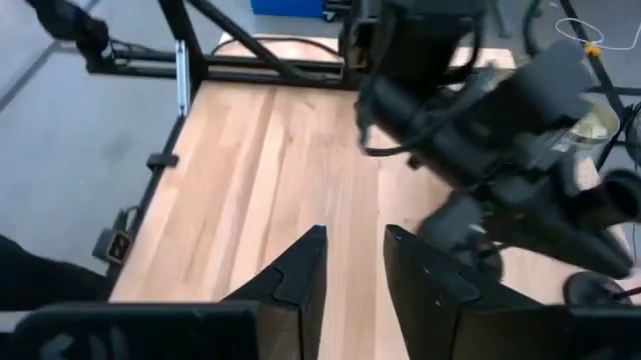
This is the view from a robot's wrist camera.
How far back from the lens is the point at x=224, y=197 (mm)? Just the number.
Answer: 606
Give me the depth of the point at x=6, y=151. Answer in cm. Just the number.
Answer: 169.2
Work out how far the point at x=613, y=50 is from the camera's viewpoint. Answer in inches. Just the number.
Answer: 83.9
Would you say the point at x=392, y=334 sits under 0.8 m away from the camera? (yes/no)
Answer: yes
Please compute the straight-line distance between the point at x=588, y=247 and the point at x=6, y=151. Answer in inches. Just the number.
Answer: 93.5
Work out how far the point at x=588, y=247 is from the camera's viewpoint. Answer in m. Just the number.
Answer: 0.194
